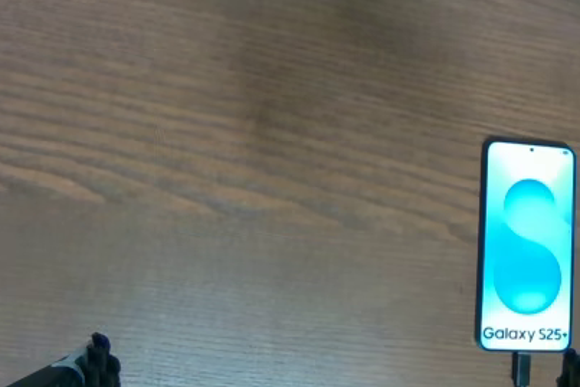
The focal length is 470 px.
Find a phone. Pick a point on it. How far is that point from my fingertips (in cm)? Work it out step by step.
Where the fingertips would meet: at (337, 382), depth ≈ 9.5 cm
Phone: at (528, 166), depth ≈ 35.5 cm
Ahead = object depth − fingertip depth = 35.5 − 9.5 = 26.0 cm
Right of the fingertips ≈ 14.3 cm
Down from the fingertips ≈ -7.2 cm
Total distance = √(ahead² + right² + down²) = √(26.0² + 14.3² + (-7.2)²) = 30.5 cm
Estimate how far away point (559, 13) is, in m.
0.377
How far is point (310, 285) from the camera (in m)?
0.328
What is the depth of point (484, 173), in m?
0.353
